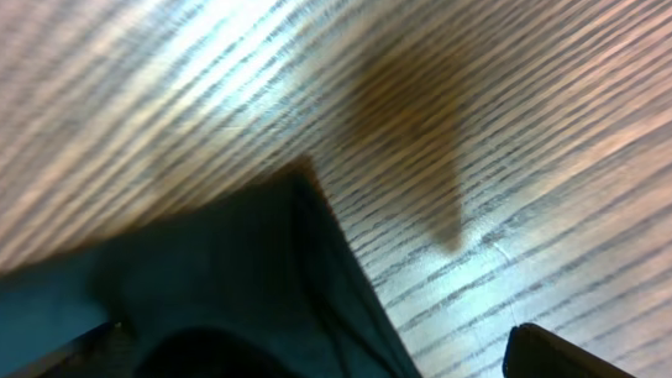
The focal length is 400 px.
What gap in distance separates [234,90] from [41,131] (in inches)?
2.19

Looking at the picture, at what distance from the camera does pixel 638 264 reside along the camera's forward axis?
0.394 feet

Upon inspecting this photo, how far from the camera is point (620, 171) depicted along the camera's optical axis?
0.110 meters

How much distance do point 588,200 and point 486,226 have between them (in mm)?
28

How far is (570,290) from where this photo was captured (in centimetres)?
12.4

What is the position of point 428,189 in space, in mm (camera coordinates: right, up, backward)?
(25, 0, -112)

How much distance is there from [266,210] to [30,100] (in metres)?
0.069

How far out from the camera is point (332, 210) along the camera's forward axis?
11.4 cm

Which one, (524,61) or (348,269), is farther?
(348,269)

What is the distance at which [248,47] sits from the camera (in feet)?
0.324

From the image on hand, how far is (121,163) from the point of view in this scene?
0.109 m

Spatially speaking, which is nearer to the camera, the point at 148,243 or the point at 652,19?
the point at 652,19

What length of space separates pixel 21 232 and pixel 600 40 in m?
0.168

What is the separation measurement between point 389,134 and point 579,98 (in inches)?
1.89

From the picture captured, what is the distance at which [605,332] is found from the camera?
129mm

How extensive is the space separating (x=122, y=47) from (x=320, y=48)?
0.163 ft

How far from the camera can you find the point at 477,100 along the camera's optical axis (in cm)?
10.3

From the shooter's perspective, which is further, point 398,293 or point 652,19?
point 398,293

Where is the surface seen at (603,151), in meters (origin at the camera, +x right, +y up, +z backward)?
(0.070, 0.010, -0.108)

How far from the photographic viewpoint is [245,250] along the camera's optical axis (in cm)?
11.9

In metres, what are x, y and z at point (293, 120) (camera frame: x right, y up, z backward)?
(-0.011, 0.018, -0.105)
